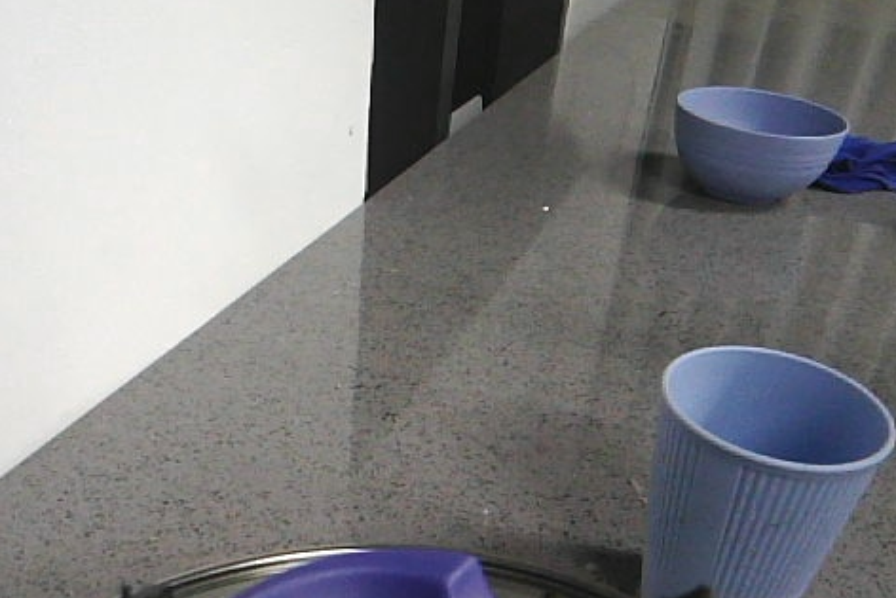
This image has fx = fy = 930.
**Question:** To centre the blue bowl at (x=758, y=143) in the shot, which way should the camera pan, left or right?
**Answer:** right

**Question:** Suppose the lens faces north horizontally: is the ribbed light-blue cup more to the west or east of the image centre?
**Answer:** east

